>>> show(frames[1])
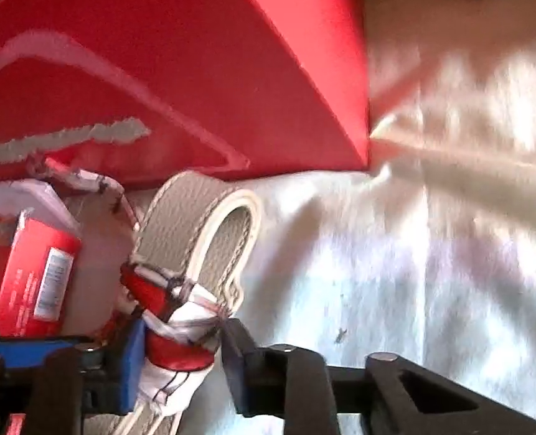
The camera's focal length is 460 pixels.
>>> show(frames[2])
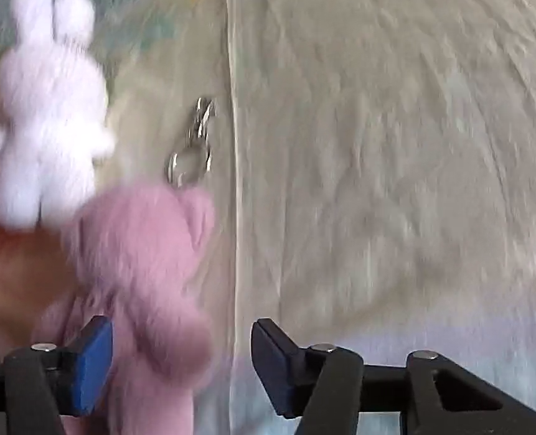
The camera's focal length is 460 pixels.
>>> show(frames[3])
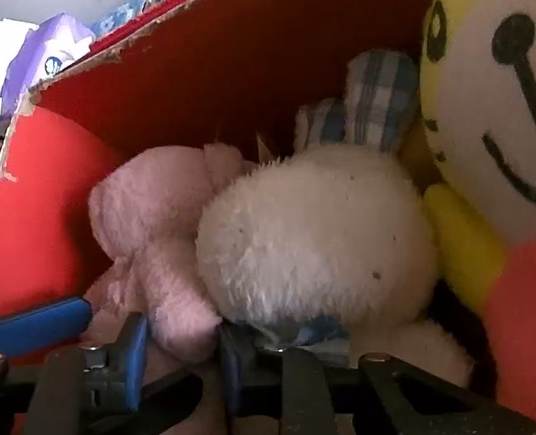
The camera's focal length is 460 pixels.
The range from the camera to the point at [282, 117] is 22.5cm.
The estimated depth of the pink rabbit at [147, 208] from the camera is 17.2cm.
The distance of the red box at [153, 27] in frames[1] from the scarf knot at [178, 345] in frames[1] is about 9.0cm.
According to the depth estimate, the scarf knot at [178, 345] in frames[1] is 13.2cm from the camera.
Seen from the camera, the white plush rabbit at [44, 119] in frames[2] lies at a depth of 25.0cm.
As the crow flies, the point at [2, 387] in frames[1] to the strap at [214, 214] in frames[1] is 8.4cm.
